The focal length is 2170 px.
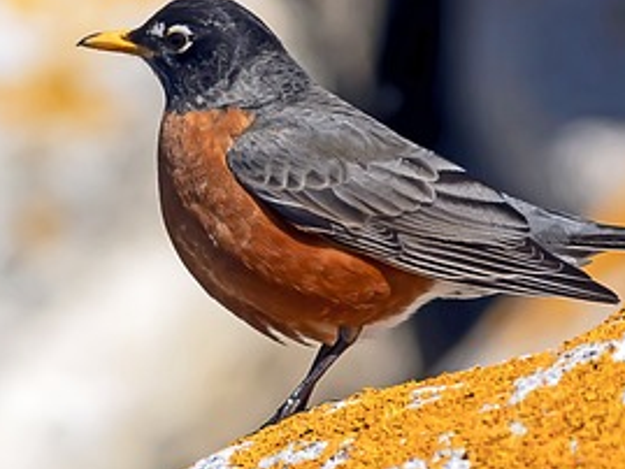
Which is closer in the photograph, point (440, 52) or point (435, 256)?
point (435, 256)

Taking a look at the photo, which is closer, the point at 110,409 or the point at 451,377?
the point at 451,377

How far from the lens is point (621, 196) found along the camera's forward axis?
14144 millimetres

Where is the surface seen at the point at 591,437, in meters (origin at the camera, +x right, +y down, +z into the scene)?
(0.54, 0.39, 4.17)

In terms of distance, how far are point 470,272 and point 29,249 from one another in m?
7.64

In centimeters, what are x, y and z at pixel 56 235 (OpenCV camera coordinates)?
(-178, 1, 1516)

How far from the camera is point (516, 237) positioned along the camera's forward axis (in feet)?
26.9

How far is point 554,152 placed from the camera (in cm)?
1502

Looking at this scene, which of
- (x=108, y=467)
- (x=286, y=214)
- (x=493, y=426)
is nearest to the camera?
(x=493, y=426)

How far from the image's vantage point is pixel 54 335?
15023 millimetres

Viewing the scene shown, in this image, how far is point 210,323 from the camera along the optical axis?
607 inches

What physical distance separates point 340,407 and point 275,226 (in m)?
2.95

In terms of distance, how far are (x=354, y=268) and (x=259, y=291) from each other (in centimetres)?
39

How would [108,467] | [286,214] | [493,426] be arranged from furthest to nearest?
[108,467] > [286,214] > [493,426]

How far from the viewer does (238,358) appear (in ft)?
50.6

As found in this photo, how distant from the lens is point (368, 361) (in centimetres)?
1593

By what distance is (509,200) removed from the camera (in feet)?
27.9

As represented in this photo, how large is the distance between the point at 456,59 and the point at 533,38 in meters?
1.52

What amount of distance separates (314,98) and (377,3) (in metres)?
8.55

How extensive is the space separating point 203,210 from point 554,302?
18.6ft

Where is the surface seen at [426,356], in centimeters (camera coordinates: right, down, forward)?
(85, 91, 1621)

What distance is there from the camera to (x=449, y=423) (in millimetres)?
4461
